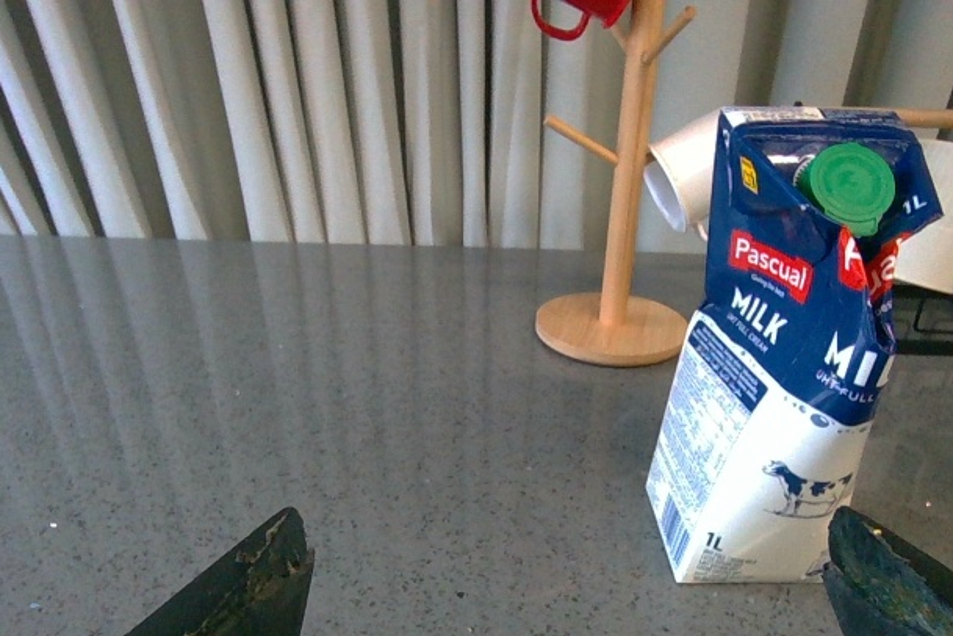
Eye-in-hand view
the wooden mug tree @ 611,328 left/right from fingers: 0.082 m right
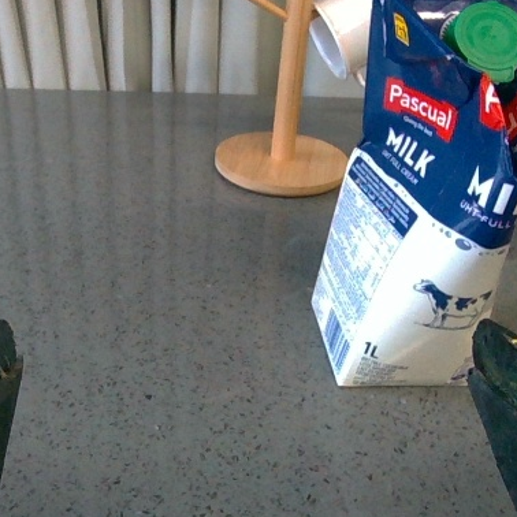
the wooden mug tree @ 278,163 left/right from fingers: 0.078 m right
